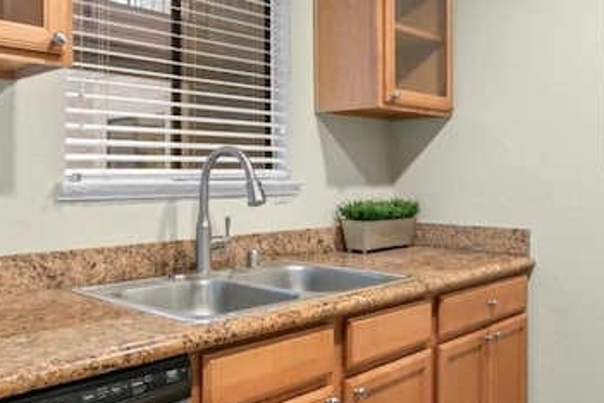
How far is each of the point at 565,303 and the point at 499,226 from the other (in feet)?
1.23

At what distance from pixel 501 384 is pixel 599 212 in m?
0.71

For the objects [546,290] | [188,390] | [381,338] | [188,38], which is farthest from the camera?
[546,290]

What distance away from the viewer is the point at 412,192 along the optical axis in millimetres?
2870

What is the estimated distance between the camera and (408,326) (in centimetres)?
189

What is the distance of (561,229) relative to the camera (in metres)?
2.46

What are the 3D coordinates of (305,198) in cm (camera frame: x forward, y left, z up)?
(251, -1, 1)

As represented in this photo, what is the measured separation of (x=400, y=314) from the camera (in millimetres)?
1858

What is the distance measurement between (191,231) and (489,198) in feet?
4.08

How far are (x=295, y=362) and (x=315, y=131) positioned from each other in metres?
1.20

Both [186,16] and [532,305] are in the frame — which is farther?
[532,305]

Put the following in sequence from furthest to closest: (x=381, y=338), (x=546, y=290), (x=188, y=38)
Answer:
(x=546, y=290) → (x=188, y=38) → (x=381, y=338)

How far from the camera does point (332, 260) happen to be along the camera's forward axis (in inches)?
91.3

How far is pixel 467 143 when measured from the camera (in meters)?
2.70

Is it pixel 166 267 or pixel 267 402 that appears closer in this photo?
pixel 267 402

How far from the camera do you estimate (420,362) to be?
1.96 meters

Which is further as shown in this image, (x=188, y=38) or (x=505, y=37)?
(x=505, y=37)

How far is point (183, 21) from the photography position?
2127mm

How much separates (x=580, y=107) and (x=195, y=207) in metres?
1.45

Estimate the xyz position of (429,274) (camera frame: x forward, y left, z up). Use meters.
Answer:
(2.04, -0.40, -0.23)

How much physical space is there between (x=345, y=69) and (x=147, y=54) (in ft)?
2.53

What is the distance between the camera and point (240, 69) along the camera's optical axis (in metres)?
2.33

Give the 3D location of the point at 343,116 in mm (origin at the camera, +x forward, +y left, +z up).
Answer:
(2645, -168, 349)
